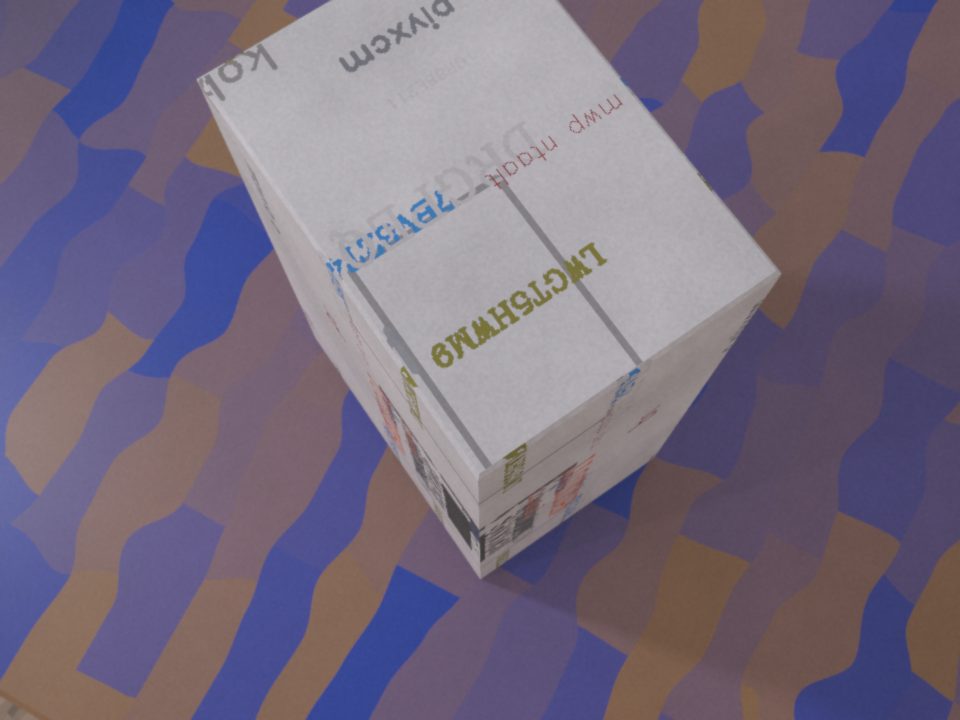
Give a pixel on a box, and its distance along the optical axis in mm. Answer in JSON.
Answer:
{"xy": [489, 248], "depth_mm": 199}

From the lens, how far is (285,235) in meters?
0.237

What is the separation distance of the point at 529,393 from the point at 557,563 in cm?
15.8

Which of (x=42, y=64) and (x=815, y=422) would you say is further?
(x=42, y=64)

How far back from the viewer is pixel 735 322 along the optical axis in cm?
21.4

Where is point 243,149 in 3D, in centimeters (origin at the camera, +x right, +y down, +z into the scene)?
(-4.3, -3.8, 20.9)

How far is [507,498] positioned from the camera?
0.226m

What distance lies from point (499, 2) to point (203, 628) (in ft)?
0.675

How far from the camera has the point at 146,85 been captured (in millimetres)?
384

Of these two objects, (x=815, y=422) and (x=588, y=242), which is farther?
(x=815, y=422)

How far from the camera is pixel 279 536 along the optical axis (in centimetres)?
34.1

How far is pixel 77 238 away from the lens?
369 millimetres

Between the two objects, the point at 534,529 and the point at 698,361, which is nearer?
the point at 698,361

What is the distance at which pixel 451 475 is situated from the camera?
224mm

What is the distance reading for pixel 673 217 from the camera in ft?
0.657

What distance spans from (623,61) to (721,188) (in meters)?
0.055

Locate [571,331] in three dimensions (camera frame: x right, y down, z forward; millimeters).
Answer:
(15, -5, 194)

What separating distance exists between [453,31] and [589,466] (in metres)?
0.105
